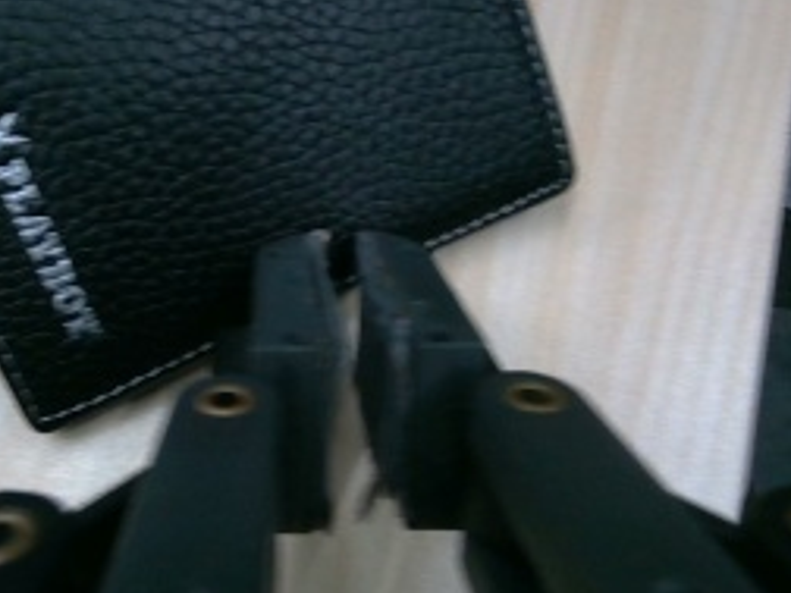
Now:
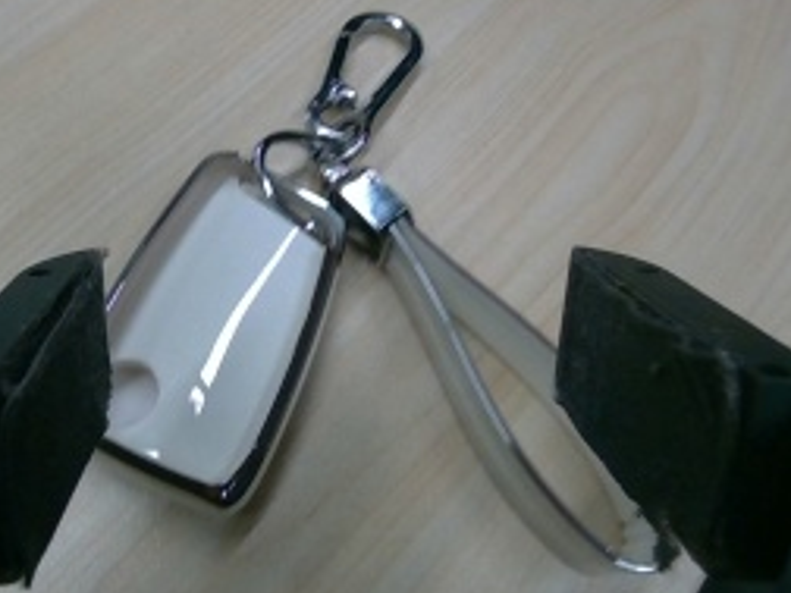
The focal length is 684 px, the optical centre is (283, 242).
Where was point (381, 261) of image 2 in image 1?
out of view
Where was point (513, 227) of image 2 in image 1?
out of view
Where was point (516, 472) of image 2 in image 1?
out of view
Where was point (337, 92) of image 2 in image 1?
out of view
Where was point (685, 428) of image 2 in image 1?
on the gripper
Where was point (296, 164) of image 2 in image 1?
out of view
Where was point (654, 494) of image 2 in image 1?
on the gripper
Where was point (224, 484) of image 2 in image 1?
out of view
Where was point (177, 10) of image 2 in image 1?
out of view
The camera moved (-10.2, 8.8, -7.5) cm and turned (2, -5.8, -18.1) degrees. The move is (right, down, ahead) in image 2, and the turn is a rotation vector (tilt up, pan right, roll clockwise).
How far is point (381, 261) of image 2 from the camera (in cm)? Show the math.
In image 1: out of view, so can't triangulate
Depth ≈ 14.7 cm
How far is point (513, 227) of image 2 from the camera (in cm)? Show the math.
In image 1: out of view, so can't triangulate
Depth ≈ 15.4 cm
